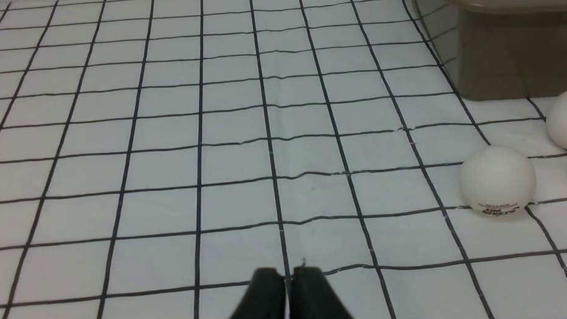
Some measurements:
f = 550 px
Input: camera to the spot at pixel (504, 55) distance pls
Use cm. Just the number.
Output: 38.9
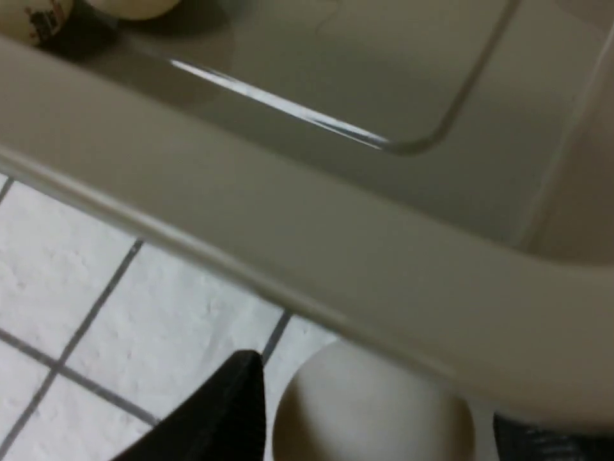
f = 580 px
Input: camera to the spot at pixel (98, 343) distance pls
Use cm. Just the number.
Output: 15.6
